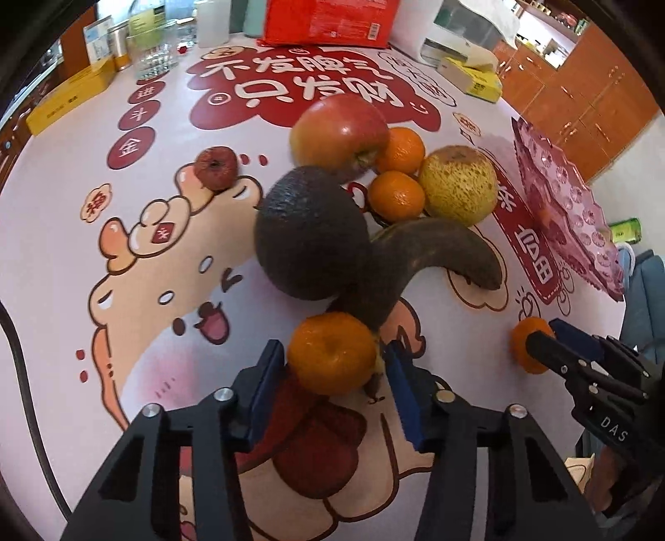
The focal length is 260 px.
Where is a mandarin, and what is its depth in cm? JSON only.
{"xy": [333, 354], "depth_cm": 10.2}
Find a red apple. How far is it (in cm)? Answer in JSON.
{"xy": [341, 131], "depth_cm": 13.3}
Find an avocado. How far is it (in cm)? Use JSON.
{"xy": [310, 233], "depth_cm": 10.4}
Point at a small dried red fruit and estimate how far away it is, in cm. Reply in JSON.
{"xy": [216, 167], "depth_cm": 14.0}
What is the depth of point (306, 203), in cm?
10.6
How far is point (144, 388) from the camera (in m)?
0.105
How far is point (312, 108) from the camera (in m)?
0.135
